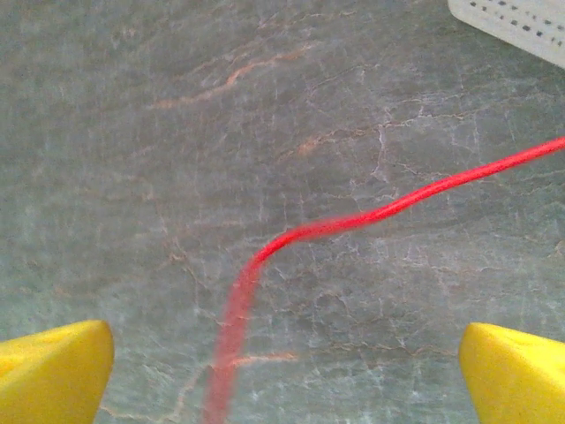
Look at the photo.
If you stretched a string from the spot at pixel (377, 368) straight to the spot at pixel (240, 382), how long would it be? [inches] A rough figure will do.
4in.
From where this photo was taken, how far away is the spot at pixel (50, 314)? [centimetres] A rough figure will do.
32cm.
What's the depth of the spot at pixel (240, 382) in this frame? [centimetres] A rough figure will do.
26cm.
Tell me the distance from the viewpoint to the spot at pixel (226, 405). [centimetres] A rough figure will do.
25cm.
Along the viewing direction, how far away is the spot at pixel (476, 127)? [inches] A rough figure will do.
10in.
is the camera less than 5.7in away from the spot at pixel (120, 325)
No.
